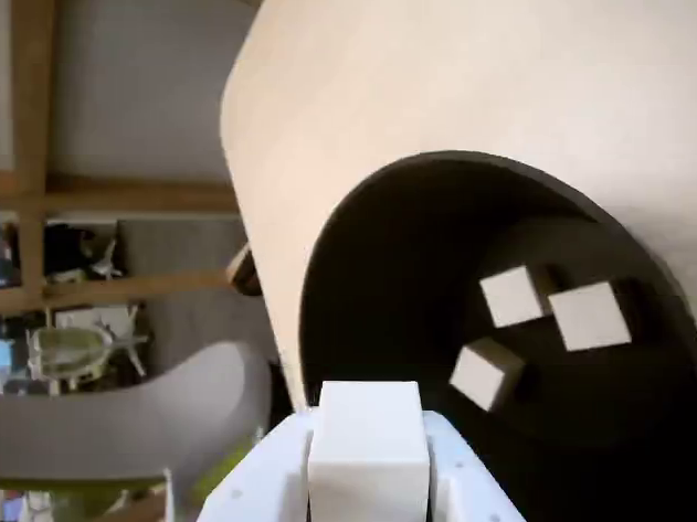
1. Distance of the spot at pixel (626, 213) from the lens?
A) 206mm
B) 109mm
A
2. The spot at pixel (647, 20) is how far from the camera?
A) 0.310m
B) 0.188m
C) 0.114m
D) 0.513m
B
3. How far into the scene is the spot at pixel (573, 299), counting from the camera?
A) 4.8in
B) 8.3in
B
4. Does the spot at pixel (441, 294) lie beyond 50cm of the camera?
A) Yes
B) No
B
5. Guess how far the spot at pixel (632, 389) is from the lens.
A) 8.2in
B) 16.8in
A
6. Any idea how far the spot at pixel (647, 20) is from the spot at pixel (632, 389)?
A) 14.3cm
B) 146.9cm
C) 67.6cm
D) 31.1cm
A
